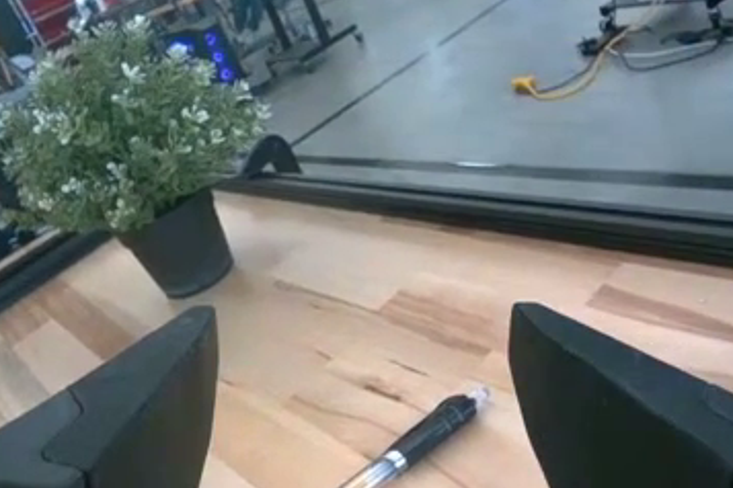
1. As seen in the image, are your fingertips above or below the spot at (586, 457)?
above
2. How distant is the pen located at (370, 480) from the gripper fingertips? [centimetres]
21 cm
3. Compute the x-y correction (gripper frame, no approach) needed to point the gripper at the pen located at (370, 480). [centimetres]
2 cm to the right; 16 cm down
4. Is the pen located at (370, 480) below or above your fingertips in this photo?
below
